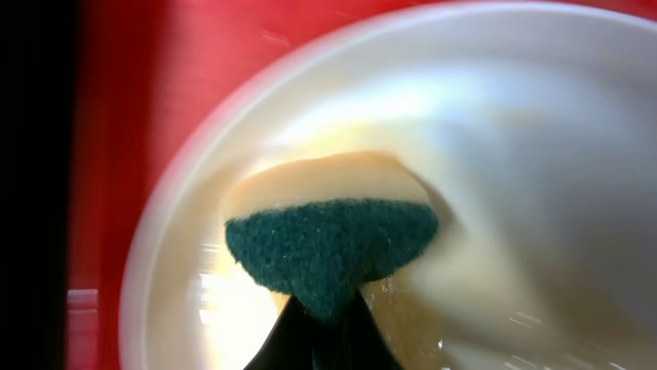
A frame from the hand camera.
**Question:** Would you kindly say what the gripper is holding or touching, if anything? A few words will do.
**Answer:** A dark green and beige object

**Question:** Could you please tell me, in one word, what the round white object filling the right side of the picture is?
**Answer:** Plate

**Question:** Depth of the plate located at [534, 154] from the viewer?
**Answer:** ~3.5 inches

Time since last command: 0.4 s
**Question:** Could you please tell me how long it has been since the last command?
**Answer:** 0.4 s

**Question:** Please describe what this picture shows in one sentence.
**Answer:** A blurry close-up shows a dark green and beige object at the end of a dark gripper, over a white dish on a red surface.

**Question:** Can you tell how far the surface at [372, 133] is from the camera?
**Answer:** ~3.7 inches

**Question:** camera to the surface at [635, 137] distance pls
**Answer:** ~3.5 inches

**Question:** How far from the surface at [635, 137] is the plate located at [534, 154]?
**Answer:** ~1.1 inches

